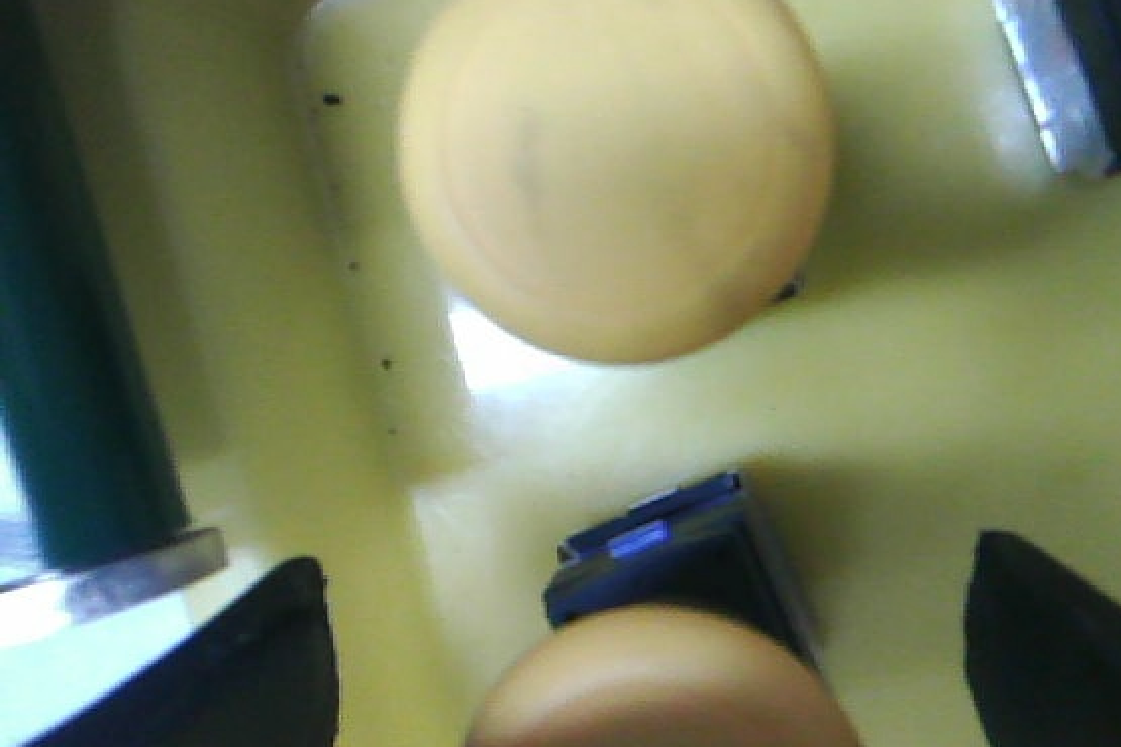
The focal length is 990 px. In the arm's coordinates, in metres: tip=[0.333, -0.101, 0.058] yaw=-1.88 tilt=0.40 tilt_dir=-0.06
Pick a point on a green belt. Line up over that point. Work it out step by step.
Green belt: at (73, 354)
Where the gripper would land: (665, 625)
Error right in the picture ≈ -0.060 m
Error up in the picture ≈ 0.032 m
Picture right, in the arm's axes = (cos(yaw), sin(yaw)) = (cos(-1.88), sin(-1.88)) = (-0.304, -0.953)
Picture up, in the arm's axes = (-sin(yaw), cos(yaw)) = (0.953, -0.304)
Move = error right * picture right + error up * picture up = -0.060 * (-0.304, -0.953) + 0.032 * (0.953, -0.304) = (0.049, 0.047) m
Target = tip + move = (0.333, -0.101) + (0.049, 0.047) = (0.382, -0.054) m
Length of the move = sqrt(0.049^2 + 0.047^2) = 0.068 m
Lined up to begin with (within 0.02 m)? 0.068 >= 0.02, so no
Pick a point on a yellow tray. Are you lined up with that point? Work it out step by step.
Yellow tray: at (970, 396)
Where the gripper would land: (665, 625)
Error right in the picture ≈ 0.045 m
Error up in the picture ≈ 0.025 m
Picture right, in the arm's axes = (cos(yaw), sin(yaw)) = (cos(-1.88), sin(-1.88)) = (-0.304, -0.953)
Picture up, in the arm's axes = (-sin(yaw), cos(yaw)) = (0.953, -0.304)
Move = error right * picture right + error up * picture up = 0.045 * (-0.304, -0.953) + 0.025 * (0.953, -0.304) = (0.010, -0.050) m
Target = tip + move = (0.333, -0.101) + (0.010, -0.050) = (0.343, -0.151) m
Length of the move = sqrt(0.010^2 + (-0.050)^2) = 0.051 m
Lined up (within 0.02 m)? 0.051 >= 0.02, so no
